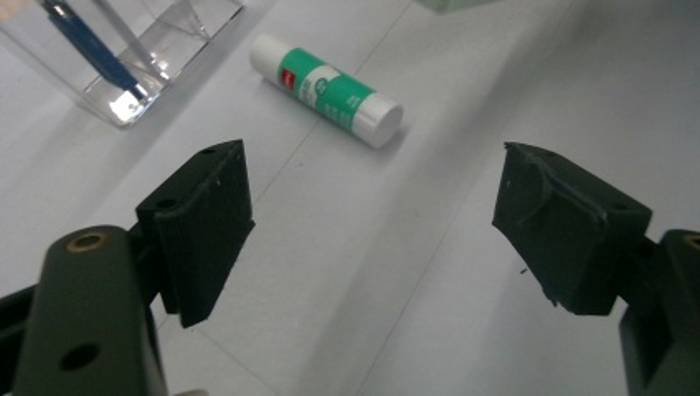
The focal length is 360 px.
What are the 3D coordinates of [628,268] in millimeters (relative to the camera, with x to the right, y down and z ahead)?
(58, 15, 74)

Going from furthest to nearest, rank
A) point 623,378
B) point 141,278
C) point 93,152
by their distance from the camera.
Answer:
point 93,152 > point 623,378 > point 141,278

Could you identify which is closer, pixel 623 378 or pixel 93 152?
pixel 623 378

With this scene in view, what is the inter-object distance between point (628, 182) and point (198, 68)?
0.256 m

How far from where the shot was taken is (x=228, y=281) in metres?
0.173

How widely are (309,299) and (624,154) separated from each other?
168mm

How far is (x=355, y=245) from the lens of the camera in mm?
173

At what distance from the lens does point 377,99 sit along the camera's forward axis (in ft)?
0.583

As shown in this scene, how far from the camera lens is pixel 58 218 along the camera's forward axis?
202 millimetres

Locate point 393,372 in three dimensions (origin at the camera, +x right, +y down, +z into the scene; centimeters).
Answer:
(1.8, 7.1, 14.6)

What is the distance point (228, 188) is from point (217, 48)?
0.191 m

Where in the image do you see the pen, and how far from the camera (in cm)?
[88,50], 18.6 cm

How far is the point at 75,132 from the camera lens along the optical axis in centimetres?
23.0

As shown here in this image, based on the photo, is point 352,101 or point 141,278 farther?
point 352,101

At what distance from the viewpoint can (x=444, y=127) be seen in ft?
0.638

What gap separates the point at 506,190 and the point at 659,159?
12.2 cm

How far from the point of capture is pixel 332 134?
0.202 metres

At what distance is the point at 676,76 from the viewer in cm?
18.9
